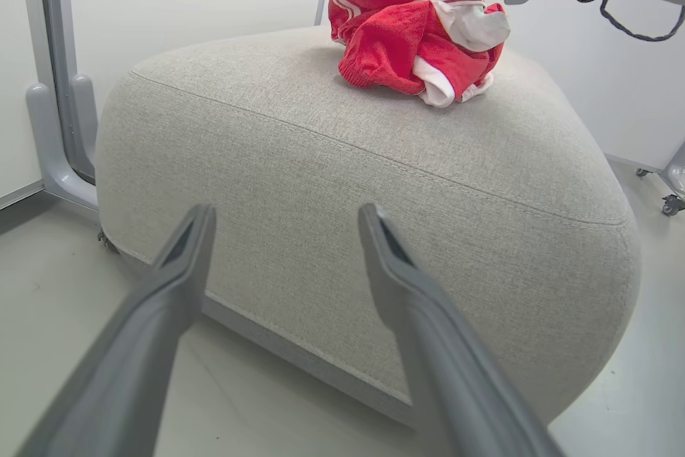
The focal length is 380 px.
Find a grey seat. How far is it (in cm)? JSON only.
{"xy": [346, 176], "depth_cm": 31.6}
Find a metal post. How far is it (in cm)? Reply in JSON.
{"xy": [52, 76], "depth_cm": 61.6}
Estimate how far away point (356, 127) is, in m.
0.33
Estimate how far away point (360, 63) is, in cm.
35.4
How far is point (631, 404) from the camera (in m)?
0.52
